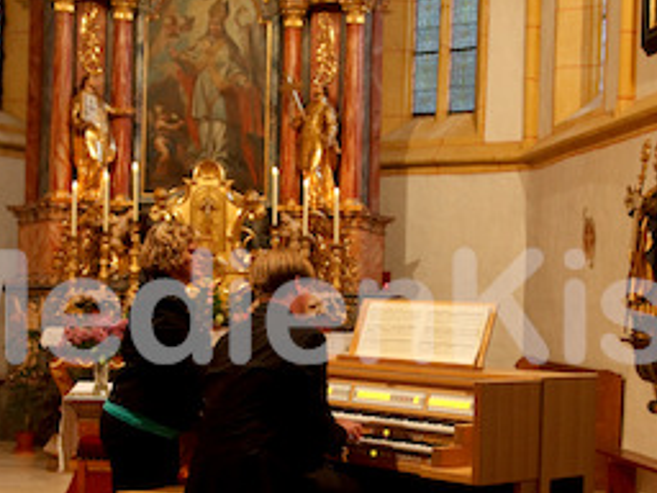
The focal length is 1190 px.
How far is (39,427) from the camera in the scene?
11771 mm

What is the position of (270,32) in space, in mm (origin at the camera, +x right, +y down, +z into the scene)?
(-632, -2310, 13033)

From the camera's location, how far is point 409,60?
14.3m

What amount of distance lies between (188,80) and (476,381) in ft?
29.9

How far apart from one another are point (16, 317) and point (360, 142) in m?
4.04

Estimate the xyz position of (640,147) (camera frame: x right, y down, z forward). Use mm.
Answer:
(2659, -837, 10391)

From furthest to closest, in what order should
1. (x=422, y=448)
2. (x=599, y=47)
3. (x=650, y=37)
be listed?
(x=599, y=47), (x=650, y=37), (x=422, y=448)

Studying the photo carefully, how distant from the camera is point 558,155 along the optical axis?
41.1ft

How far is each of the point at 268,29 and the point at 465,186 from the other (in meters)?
2.86

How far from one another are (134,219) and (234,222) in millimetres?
1030

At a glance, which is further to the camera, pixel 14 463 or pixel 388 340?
pixel 14 463

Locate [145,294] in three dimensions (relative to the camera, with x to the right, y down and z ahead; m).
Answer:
(-0.75, 0.20, 4.86)

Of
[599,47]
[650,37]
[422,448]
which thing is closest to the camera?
[422,448]

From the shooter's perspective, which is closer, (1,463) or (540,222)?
(1,463)

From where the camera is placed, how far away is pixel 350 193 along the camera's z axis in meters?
12.6

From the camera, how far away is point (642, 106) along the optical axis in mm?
10069

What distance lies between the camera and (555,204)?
495 inches

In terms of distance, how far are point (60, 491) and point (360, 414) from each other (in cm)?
507

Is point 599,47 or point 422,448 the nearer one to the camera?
point 422,448

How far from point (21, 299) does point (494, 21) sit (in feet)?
19.9

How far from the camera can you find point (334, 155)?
41.6 feet

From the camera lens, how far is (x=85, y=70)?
12509 mm

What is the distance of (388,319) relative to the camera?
5.04 m
